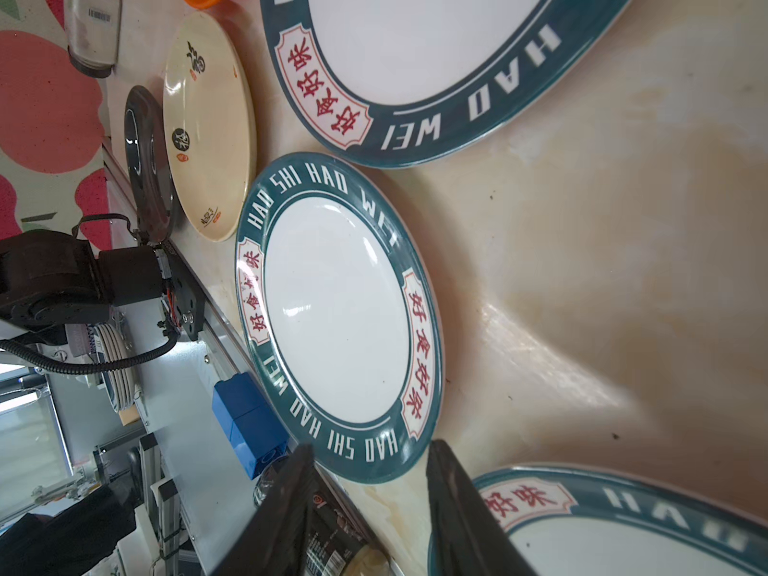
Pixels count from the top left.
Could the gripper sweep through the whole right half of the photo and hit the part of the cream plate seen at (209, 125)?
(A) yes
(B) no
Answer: B
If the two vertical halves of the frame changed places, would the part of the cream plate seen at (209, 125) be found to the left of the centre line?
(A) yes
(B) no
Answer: B
